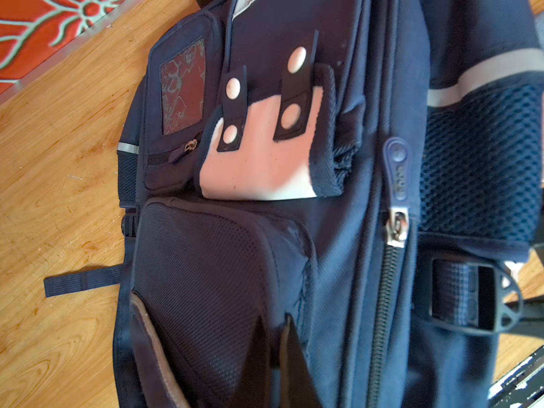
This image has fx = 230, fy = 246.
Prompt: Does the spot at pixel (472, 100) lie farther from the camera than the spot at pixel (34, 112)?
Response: No.

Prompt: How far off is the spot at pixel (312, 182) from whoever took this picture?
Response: 4.2 inches.

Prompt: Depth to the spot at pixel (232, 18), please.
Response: 7.7 inches.

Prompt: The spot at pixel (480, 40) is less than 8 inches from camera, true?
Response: Yes.

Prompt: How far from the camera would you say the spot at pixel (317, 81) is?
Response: 4.4 inches.

